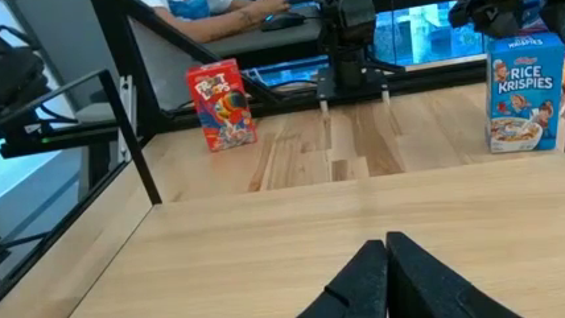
Input: If the gripper were to line up with the blue box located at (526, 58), would it shift left or right?
Output: right
Input: if the hand moves 30 inches straight ahead, does it still fall short of the blue box
Output: no
